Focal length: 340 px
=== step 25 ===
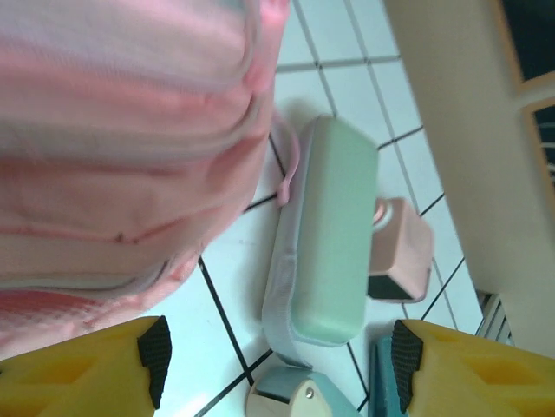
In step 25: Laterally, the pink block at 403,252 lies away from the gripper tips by 10.4 centimeters to the right.
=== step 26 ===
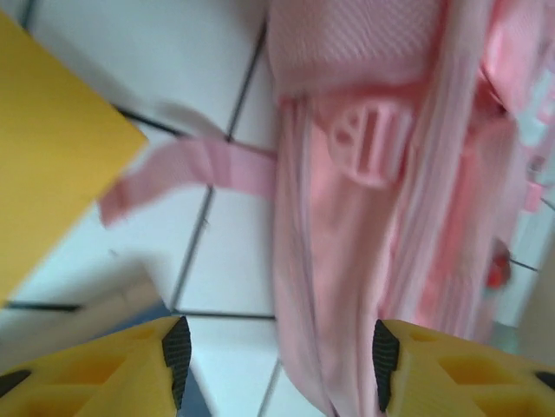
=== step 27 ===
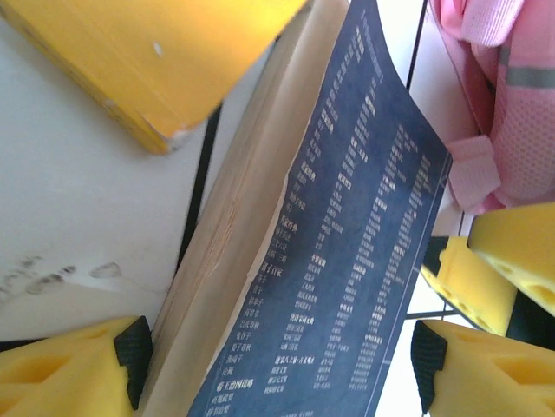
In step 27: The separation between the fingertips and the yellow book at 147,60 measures 7.5 centimeters.
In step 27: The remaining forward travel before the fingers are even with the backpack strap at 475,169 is 13.0 centimeters.
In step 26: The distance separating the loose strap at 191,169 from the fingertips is 11.7 centimeters.
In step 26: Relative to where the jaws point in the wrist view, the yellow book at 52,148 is 3.4 centimeters up.
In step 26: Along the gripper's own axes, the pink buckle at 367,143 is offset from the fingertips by 3.4 centimeters to the right, 3.6 centimeters up and 6.2 centimeters forward.
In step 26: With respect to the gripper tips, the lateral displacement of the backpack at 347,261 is 3.4 centimeters to the right.
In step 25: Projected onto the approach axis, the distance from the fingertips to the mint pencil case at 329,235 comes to 13.9 centimeters.
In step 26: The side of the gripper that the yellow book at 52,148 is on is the left.
